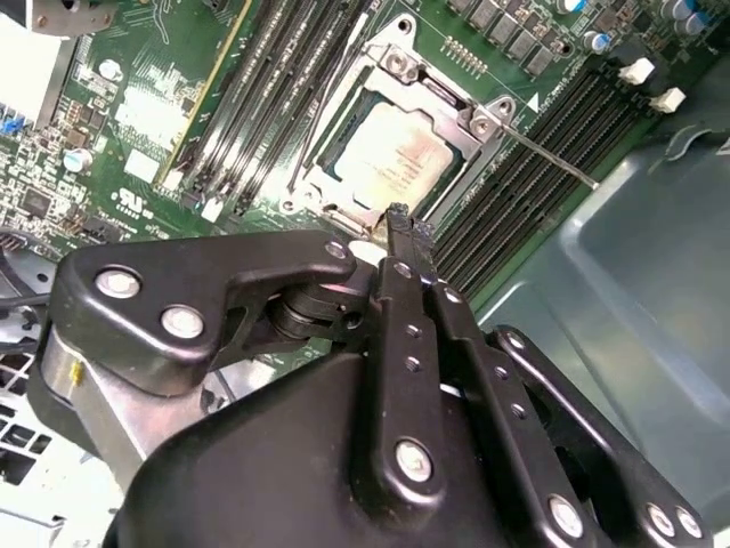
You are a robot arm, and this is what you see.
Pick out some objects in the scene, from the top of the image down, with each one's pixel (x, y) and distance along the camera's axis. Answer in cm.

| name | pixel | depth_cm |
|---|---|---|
| black memory slot | [268, 19] | 17.8 |
| blue silver capacitor | [697, 22] | 17.6 |
| black memory slot | [317, 30] | 18.1 |
| blue silver capacitor | [595, 42] | 18.0 |
| green motherboard | [192, 118] | 16.8 |
| black memory slot | [285, 133] | 20.1 |
| black memory slot | [519, 154] | 21.0 |
| metal CPU socket | [394, 155] | 20.1 |
| blue silver capacitor | [76, 160] | 20.1 |
| black memory slot | [529, 168] | 21.1 |
| black memory slot | [556, 185] | 21.6 |

